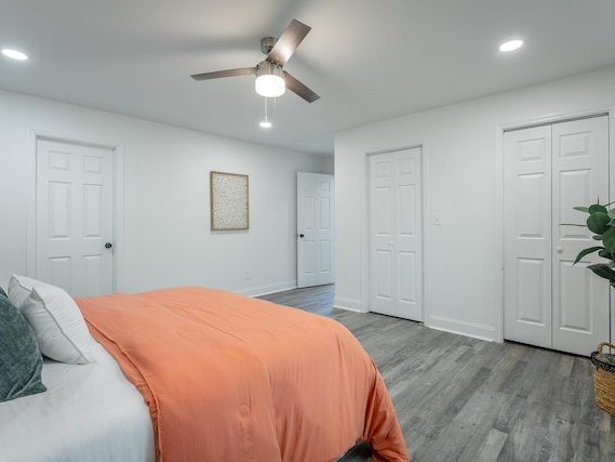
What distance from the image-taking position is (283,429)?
4.20 feet

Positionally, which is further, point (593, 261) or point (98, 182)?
point (98, 182)

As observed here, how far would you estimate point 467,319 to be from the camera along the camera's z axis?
3385mm

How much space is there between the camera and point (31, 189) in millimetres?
3270

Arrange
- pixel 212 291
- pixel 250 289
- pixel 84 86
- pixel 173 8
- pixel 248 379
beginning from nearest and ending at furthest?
1. pixel 248 379
2. pixel 173 8
3. pixel 212 291
4. pixel 84 86
5. pixel 250 289

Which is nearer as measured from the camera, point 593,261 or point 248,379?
point 248,379

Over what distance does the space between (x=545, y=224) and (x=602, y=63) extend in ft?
4.36

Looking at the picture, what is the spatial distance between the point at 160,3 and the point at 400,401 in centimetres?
281

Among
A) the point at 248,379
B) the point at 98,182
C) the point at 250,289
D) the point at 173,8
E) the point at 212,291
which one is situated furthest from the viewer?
the point at 250,289

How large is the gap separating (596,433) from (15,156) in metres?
4.90

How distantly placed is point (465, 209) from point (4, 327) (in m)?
3.53

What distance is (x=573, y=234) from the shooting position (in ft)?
9.27

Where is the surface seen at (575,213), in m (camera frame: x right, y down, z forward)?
(2.31, -0.15, 2.82)

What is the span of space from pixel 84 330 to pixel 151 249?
9.44 ft

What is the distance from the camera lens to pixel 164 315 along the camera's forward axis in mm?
1785

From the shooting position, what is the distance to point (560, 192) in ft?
9.40

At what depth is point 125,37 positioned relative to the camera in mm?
2234

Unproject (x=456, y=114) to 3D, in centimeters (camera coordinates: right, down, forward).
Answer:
(156, -122, 343)

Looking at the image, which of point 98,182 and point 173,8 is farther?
point 98,182

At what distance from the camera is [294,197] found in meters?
5.73

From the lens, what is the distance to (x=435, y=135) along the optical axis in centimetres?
360

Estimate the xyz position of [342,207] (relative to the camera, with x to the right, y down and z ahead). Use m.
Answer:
(0.47, -0.32, 4.46)

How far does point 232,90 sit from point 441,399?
3037mm
